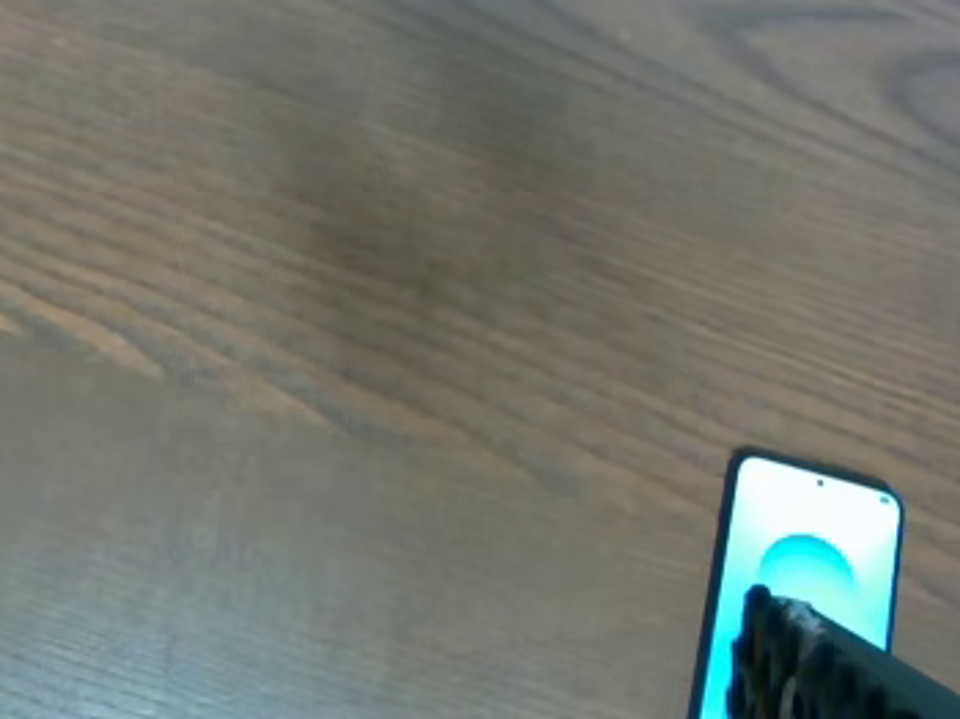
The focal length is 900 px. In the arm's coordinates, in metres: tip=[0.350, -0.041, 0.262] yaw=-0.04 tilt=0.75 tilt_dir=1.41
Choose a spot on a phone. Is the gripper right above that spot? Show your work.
Phone: at (807, 541)
Spot straight below the gripper: (279, 612)
Error right in the image ≈ 0.219 m
Error up in the image ≈ 0.029 m
Image right, in the arm's axes = (cos(yaw), sin(yaw)) = (cos(-0.04), sin(-0.04)) = (0.999, -0.040)
Image up, in the arm's axes = (-sin(yaw), cos(yaw)) = (0.040, 0.999)
Move = error right × image right + error up × image up = 0.219 × (0.999, -0.040) + 0.029 × (0.040, 0.999) = (0.220, 0.020) m
New position = tip + move = (0.350, -0.041) + (0.220, 0.020) = (0.570, -0.021) m
Length of the move = √(0.220² + 0.020²) = 0.221 m
Lined up (within 0.02 m)? 0.221 ≥ 0.02, so no
